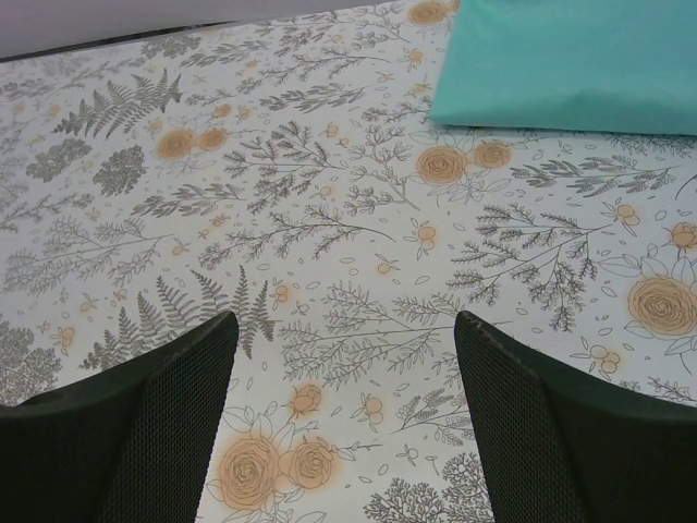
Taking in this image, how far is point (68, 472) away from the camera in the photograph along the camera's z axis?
0.201 feet

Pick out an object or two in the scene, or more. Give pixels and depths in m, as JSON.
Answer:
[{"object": "table", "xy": [327, 218], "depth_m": 0.343}, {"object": "folded mint-teal t-shirt", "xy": [577, 60], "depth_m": 0.328}]

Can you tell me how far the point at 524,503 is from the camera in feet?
0.299

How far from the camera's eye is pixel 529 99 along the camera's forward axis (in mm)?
323

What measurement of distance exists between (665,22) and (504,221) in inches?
8.19

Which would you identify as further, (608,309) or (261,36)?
(261,36)

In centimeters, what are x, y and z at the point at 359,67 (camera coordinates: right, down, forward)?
(1.1, -19.6, 42.0)

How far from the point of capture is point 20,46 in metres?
0.585

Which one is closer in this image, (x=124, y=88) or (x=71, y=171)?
(x=71, y=171)

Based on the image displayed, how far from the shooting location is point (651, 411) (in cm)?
6.6

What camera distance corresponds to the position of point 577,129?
327 mm

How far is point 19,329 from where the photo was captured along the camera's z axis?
0.354 metres

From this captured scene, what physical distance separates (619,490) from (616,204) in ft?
0.960

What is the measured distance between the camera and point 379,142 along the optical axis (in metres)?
0.370

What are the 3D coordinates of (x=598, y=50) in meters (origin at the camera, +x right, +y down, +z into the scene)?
(0.194, -0.167, 0.328)

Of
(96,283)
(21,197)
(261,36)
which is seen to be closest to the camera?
(96,283)

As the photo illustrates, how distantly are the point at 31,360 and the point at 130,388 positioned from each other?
0.335 m

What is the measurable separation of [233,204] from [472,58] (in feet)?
0.777
